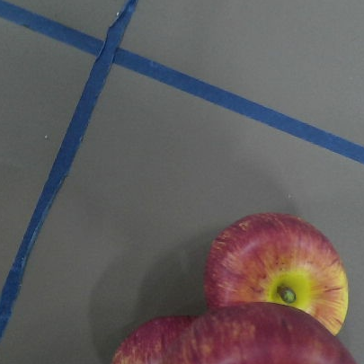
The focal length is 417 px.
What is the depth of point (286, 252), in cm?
19.3
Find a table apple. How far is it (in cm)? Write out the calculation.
Location: (279, 270)
Opposite edges: (209, 252), (347, 283)
Size in the image = sqrt((347 - 209)**2 + (283 - 252)**2) = 141 px
Actual size ~ 6.8 cm
Depth = focal length * actual size / size in the image = 417 * 6.8 / 141 = 20.1 cm
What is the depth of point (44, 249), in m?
0.243
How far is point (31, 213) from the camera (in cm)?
24.3
